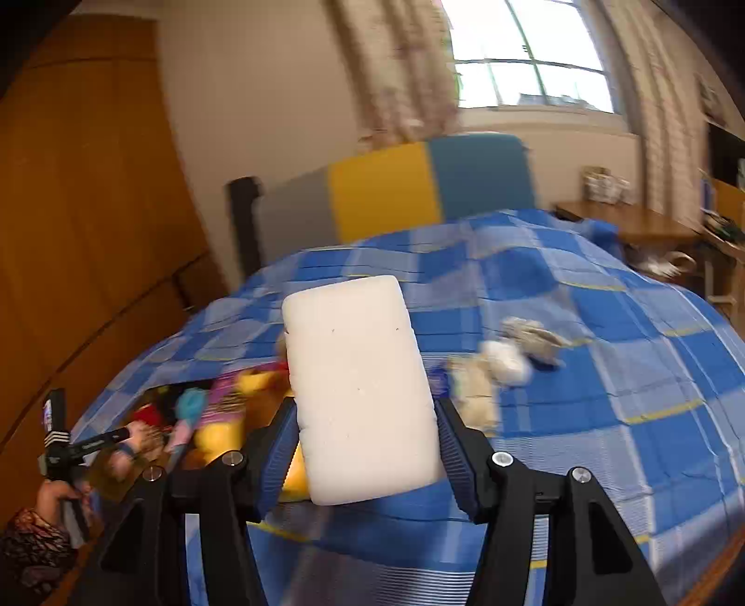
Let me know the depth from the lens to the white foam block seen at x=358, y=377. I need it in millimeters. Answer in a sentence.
The depth of the white foam block seen at x=358, y=377 is 114 millimeters.
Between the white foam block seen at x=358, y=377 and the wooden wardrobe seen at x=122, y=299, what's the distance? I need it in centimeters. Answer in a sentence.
Measured point to point, the white foam block seen at x=358, y=377 and the wooden wardrobe seen at x=122, y=299 are 128.9 centimeters apart.
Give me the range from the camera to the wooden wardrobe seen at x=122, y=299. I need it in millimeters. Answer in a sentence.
The distance between the lens and the wooden wardrobe seen at x=122, y=299 is 883 millimeters.
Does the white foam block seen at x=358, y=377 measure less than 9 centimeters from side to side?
Yes.
